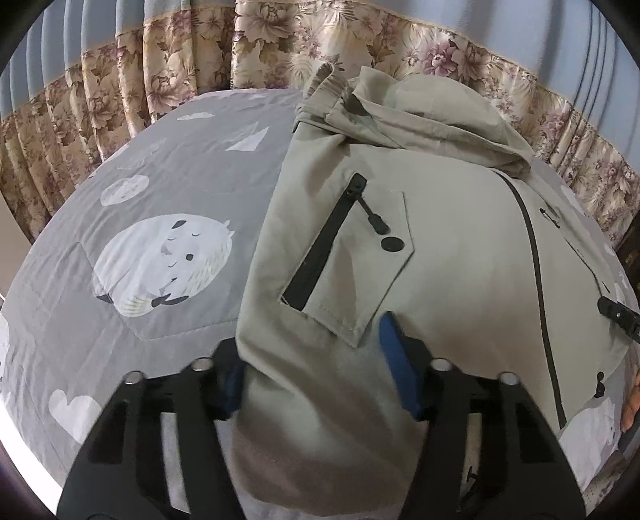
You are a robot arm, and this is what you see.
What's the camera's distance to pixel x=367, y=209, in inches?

Roughly 6.8 inches from the viewpoint.

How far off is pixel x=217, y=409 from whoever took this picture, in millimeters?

It's 59 millimeters away.

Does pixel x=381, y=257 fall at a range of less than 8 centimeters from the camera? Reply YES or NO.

NO.

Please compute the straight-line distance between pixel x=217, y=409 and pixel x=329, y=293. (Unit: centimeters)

About 7.2 centimeters, straight-line.

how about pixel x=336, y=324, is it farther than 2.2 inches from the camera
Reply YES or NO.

YES.

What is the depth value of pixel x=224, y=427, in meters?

The camera is 0.081 meters from pixel x=224, y=427.

